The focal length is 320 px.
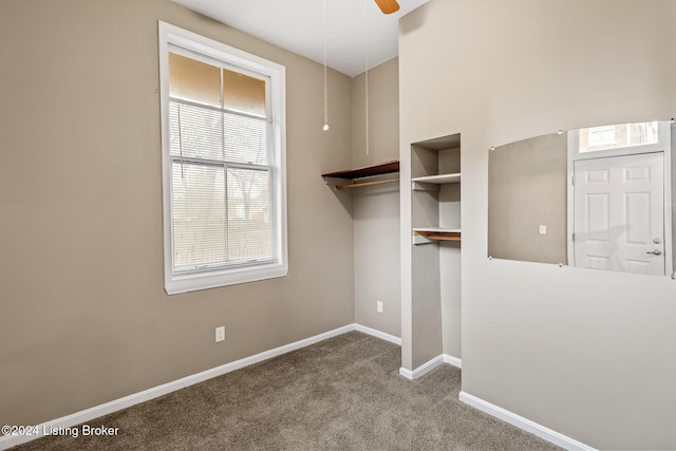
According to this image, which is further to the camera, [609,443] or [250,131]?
[250,131]

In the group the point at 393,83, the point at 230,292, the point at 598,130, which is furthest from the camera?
the point at 393,83

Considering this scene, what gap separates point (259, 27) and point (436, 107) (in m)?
1.74

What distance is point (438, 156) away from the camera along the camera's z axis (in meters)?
2.93

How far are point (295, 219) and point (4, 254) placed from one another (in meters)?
2.10

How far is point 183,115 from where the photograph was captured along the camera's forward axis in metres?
2.65

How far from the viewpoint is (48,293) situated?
2020 mm

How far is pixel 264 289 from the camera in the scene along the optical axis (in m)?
3.07

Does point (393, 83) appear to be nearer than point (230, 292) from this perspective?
No

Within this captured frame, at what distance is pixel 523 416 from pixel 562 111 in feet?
6.24

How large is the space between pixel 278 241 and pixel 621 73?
2.77 meters

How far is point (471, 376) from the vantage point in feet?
7.54

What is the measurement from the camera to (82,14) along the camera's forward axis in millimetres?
2117

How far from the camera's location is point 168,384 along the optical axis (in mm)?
2486

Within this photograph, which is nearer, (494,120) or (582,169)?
(582,169)

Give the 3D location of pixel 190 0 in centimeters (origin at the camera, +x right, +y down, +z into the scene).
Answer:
(-114, -174, 247)

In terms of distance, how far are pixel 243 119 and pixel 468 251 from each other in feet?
7.56

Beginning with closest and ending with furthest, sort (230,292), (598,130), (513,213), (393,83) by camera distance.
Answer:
1. (598,130)
2. (513,213)
3. (230,292)
4. (393,83)

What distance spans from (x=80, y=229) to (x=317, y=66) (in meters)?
2.68

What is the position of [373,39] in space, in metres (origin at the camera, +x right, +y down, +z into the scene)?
(0.34, -1.76, 3.03)

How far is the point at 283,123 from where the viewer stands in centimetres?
319

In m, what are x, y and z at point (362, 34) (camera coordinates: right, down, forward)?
(0.23, -1.76, 2.93)

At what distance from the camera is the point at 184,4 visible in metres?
2.53
